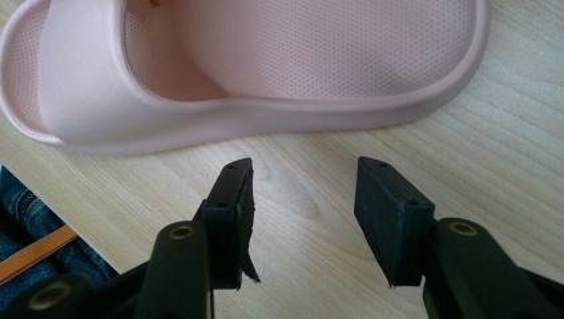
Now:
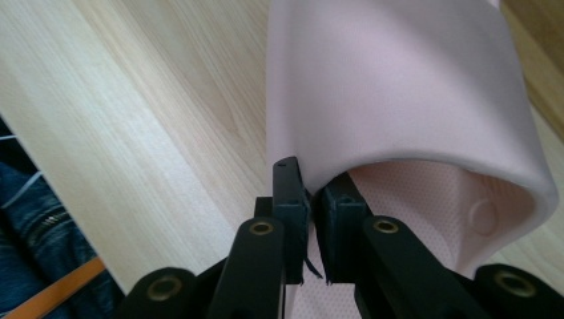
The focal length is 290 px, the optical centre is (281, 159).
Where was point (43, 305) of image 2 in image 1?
[23, 261]
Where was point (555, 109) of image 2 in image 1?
out of view
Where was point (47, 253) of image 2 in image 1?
[33, 222]
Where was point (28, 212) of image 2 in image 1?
[14, 194]
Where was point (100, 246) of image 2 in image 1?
[55, 202]
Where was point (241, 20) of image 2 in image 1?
out of view
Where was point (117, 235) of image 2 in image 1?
[65, 189]
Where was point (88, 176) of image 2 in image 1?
[29, 143]
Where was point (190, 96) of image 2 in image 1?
hidden
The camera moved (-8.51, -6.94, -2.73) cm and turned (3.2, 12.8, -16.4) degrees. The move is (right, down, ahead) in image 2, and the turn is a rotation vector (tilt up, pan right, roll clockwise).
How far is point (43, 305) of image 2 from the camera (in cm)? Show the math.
Match in image 1: (23, 261)
Lens distortion: small
Without the rotation = (23, 261) rotated by (-3.2, -12.8, 16.4) degrees = (-162, 199)
Disparity in x = -162 - 43 = -205 px
Pixels from centre = -162 - 281 = -443 px
Depth = (focal length * move right - pixels from centre * move ahead) / disparity = (290 * (-8.51) - (-443) * (-2.73)) / (-205) = (-2467.9 - 1209.39) / (-205) = -3677.29 / (-205) = 17.9 cm
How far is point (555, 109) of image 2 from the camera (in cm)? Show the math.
Match in image 1: out of view, so can't triangulate
Estimated depth ~ 19.8 cm
